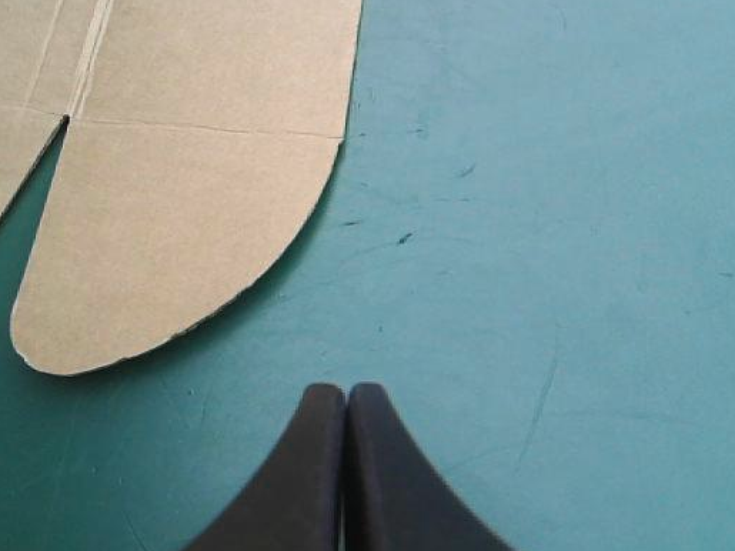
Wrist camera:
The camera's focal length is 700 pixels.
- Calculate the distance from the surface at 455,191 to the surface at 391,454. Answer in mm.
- 153 mm
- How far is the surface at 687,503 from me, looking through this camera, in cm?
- 20.3 cm
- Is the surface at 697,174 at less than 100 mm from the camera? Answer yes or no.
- no
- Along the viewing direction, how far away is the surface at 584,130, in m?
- 0.243 m
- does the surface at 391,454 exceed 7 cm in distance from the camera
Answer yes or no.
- yes
